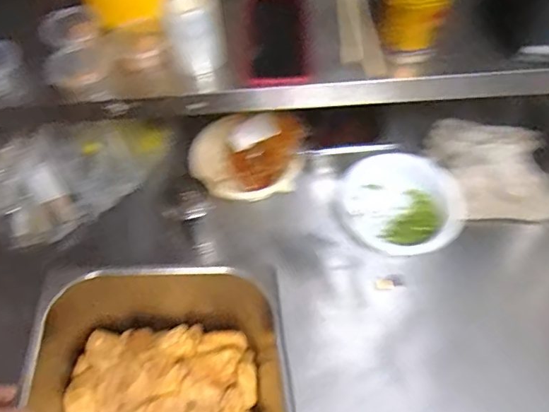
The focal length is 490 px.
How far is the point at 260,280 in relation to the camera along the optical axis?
2.013 feet

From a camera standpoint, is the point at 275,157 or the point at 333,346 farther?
the point at 275,157

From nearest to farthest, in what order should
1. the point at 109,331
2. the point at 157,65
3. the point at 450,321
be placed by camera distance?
the point at 157,65, the point at 109,331, the point at 450,321

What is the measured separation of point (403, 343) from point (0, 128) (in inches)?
25.38

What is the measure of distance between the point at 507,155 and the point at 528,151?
0.129ft

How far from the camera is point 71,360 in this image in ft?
2.000

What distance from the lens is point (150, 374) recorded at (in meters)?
0.616

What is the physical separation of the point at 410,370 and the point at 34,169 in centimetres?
63.6

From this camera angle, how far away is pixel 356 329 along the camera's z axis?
0.690 metres

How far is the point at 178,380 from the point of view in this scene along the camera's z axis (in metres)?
0.609

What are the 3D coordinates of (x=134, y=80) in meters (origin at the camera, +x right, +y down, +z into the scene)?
(-0.169, -0.152, 0.576)

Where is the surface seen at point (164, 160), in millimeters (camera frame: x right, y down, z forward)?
(-191, -80, 846)

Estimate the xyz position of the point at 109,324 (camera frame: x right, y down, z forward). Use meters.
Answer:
(-0.205, 0.145, 0.619)

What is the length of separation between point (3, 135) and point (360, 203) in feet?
1.815

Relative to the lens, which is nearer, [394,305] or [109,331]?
[109,331]

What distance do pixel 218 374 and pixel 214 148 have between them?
0.353 m

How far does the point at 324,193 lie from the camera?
2.575 feet

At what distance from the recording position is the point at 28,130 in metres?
0.718

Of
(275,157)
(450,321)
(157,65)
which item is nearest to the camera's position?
(157,65)

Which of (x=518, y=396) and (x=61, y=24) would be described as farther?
(x=518, y=396)

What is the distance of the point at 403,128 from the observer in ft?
2.673

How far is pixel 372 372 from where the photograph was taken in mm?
666

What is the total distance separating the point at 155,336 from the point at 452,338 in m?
0.391
